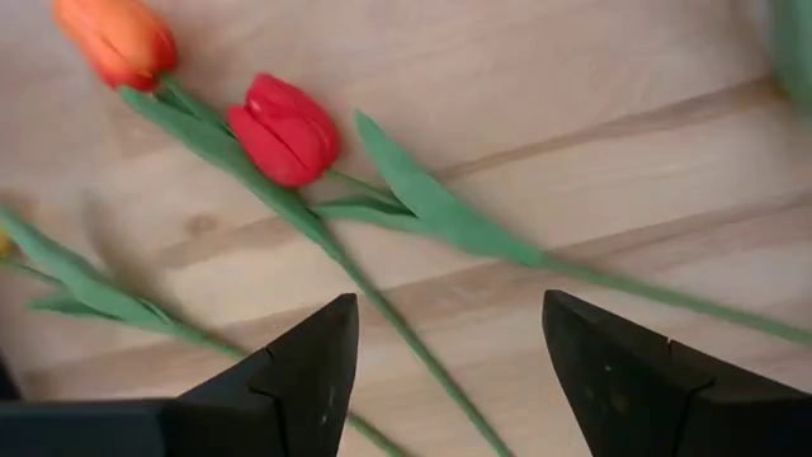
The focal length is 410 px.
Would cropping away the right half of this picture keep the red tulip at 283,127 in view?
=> yes
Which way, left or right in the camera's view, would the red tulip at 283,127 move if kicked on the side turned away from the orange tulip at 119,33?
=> left
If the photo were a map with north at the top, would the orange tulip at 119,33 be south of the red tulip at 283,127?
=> no
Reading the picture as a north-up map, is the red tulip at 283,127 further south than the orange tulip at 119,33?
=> yes
